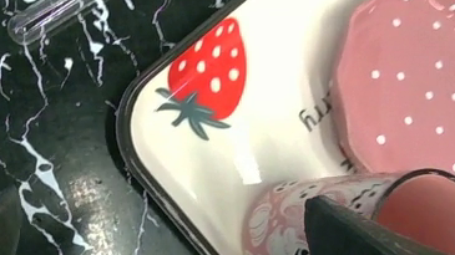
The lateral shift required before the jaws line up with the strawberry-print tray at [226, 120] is 0.04 m to the right.
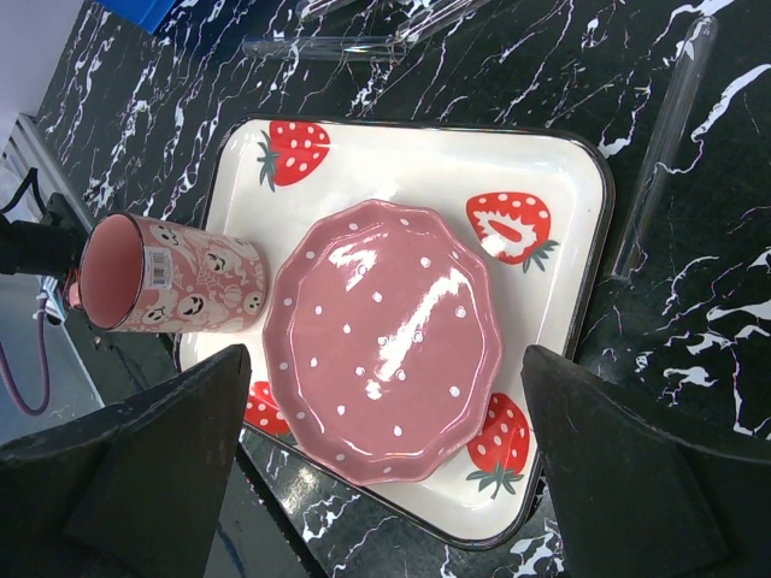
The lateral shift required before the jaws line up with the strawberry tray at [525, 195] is 0.09 m to the right.
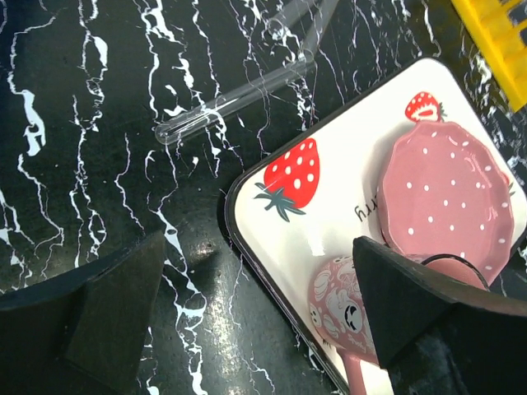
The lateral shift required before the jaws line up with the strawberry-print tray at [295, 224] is 0.03 m to the right.
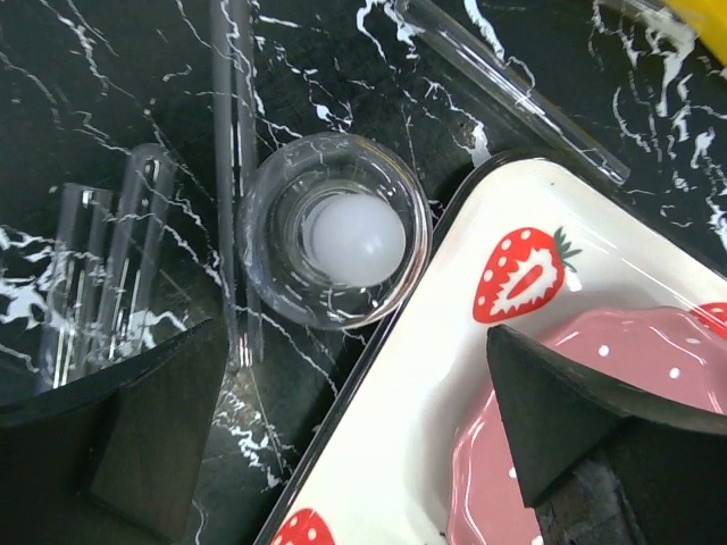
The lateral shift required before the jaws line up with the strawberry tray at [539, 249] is 0.10 m to the right.
